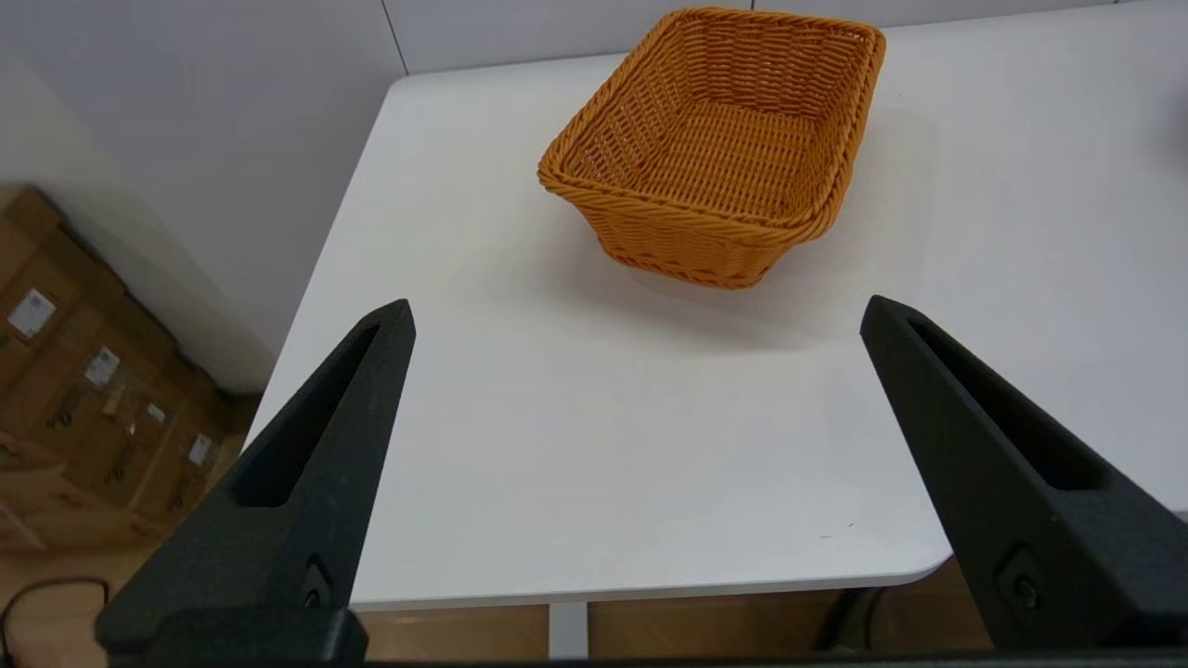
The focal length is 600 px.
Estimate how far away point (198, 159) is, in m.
0.761
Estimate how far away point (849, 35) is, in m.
0.490
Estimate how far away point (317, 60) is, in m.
0.662
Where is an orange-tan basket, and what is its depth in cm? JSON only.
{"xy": [719, 139], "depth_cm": 54.0}
